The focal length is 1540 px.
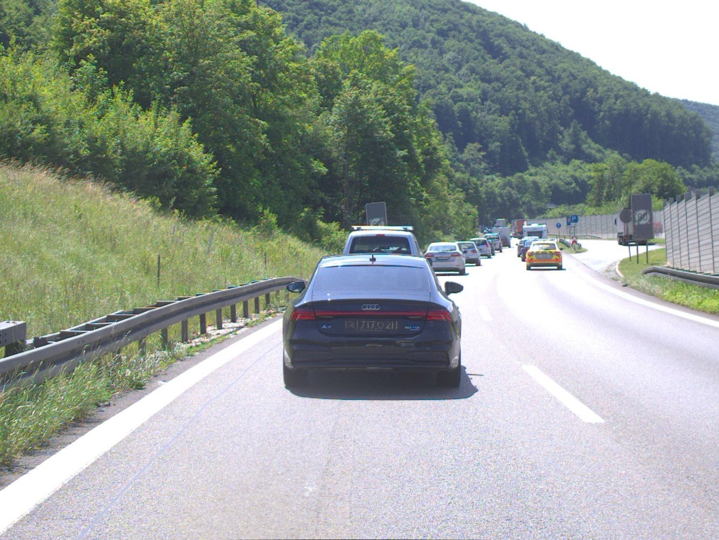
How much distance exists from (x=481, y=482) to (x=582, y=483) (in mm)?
671

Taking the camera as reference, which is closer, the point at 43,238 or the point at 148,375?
the point at 148,375

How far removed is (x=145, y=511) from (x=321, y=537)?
4.35 feet

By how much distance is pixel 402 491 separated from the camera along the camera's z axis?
9661 millimetres

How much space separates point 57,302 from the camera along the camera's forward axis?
25985 mm

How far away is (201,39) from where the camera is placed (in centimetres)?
7777

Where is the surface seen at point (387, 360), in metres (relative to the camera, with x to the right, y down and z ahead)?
(0.27, 0.89, 15.17)

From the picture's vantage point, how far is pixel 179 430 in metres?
12.6

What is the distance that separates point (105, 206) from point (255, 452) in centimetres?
3124

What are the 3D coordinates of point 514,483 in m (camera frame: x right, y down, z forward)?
(1.00, 1.36, 9.93)

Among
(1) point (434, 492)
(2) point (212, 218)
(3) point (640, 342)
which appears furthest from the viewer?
(2) point (212, 218)

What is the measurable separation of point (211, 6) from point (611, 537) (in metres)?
71.2

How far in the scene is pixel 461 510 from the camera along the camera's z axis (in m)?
8.98

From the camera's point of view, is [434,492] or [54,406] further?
[54,406]

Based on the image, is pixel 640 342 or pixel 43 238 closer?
pixel 640 342

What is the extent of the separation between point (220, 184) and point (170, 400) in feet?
179

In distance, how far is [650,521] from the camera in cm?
869

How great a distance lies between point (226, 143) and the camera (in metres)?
74.8

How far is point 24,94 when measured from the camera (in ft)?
203

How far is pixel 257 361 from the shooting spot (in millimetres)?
20069

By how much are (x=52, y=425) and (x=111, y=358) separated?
2440 millimetres

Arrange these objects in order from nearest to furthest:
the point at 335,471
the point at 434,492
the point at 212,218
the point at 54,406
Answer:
the point at 434,492, the point at 335,471, the point at 54,406, the point at 212,218

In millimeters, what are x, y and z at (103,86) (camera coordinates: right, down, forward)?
(-11195, -7948, 67157)
